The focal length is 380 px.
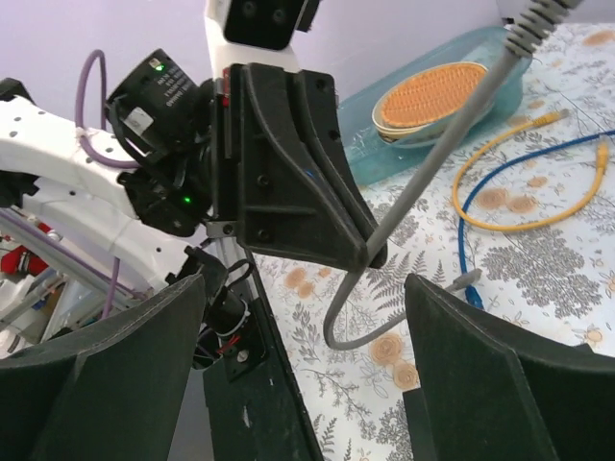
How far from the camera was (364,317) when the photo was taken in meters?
0.469

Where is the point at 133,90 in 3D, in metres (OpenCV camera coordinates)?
(-0.116, -0.096, 0.248)

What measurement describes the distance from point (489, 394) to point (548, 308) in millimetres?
335

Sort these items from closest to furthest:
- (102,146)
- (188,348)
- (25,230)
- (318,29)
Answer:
(188,348) < (102,146) < (25,230) < (318,29)

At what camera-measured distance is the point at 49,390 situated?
0.199 feet

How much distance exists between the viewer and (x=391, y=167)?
0.628 m

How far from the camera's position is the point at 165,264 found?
0.488 m

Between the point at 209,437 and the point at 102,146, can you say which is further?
the point at 209,437

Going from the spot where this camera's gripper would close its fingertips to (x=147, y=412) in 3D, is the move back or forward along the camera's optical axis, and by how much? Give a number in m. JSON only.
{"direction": "back", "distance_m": 0.052}

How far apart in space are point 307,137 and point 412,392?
0.263 metres

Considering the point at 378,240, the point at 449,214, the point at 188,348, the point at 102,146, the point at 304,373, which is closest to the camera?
the point at 188,348

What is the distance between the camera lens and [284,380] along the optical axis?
476 millimetres

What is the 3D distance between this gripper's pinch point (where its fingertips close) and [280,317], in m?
0.420

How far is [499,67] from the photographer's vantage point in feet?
0.353

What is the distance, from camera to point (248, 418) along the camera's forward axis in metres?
0.463

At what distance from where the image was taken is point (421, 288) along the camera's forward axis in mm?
129

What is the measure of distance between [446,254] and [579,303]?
0.151 metres

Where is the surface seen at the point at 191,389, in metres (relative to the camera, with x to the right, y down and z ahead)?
(-0.172, 0.230, 0.557)

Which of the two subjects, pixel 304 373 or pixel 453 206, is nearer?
pixel 304 373

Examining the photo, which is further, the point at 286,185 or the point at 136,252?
the point at 136,252

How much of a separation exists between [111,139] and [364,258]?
0.300 metres

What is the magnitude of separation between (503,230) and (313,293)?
26.3cm

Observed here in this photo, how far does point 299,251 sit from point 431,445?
0.754 feet

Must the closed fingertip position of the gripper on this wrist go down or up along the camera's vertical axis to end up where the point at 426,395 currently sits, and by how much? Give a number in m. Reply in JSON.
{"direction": "down", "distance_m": 0.033}

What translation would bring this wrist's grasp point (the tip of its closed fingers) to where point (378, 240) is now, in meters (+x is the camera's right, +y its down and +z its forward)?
(0.030, -0.017, 0.004)

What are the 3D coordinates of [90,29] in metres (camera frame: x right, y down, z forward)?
(-0.357, -0.338, 0.614)

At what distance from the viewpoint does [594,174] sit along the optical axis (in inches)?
16.74
